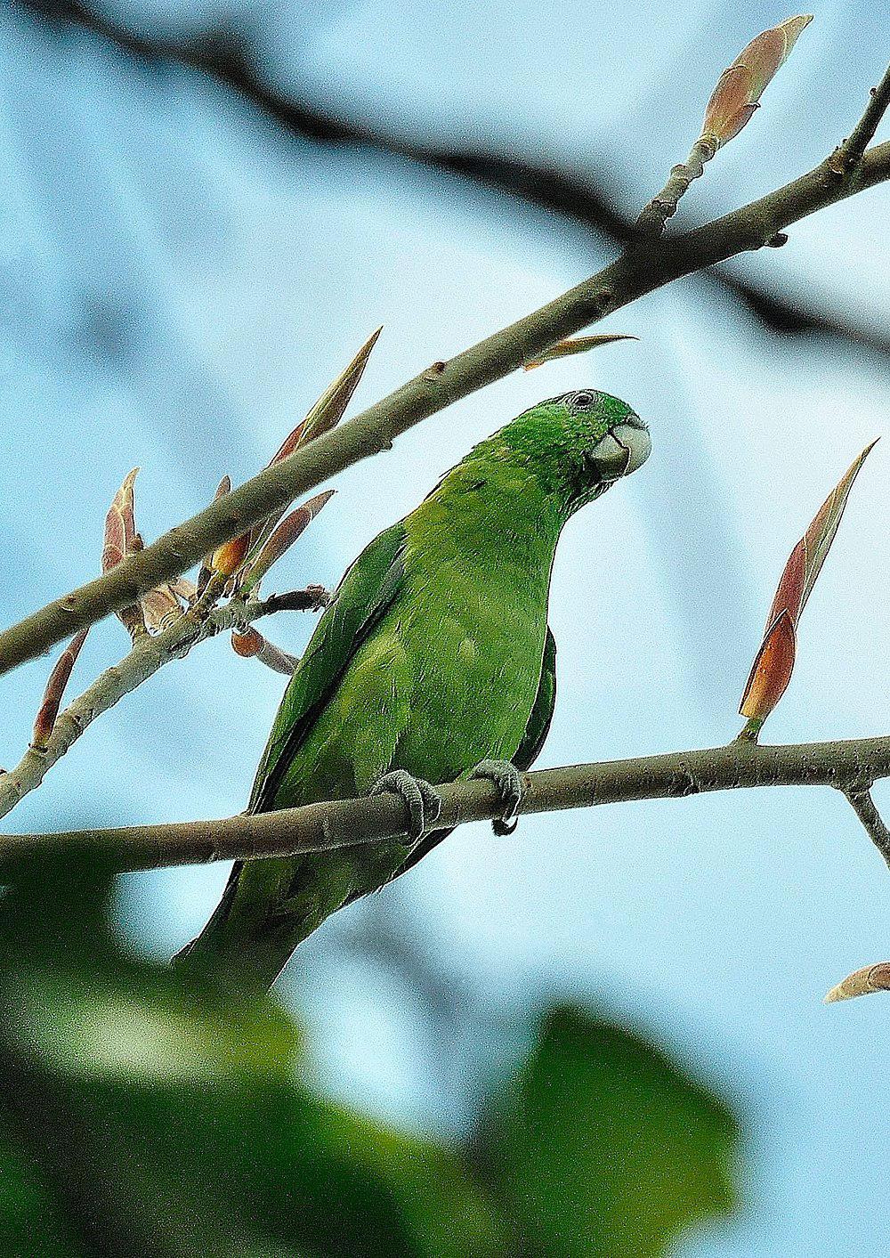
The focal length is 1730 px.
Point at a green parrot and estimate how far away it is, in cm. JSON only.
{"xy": [424, 670], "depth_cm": 59.5}
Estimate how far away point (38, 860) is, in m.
0.241
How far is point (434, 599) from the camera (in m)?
0.612
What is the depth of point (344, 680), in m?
0.607
